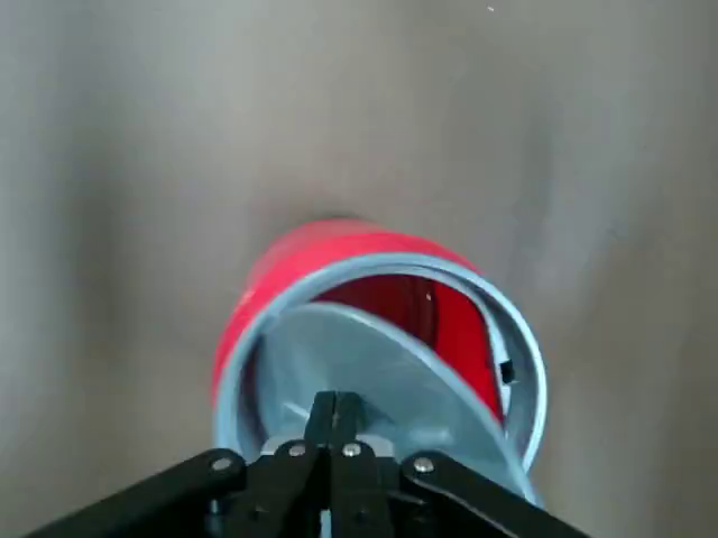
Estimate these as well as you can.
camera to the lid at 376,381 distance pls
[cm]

16.6

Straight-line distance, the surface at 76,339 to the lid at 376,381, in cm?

32.8

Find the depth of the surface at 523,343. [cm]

21.3

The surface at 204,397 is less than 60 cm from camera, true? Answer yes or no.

Yes.

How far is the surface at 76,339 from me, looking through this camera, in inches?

14.8

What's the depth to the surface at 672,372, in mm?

486

